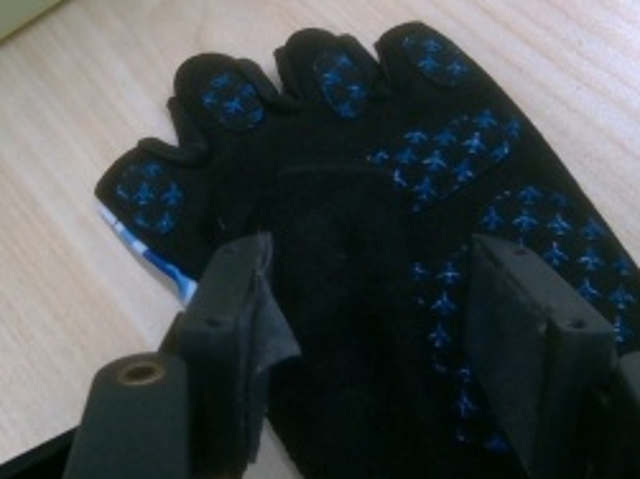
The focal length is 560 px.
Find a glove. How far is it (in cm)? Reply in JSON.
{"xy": [376, 161], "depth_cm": 10.0}
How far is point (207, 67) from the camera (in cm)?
13.3
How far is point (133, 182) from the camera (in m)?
0.117
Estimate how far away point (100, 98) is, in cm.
13.9
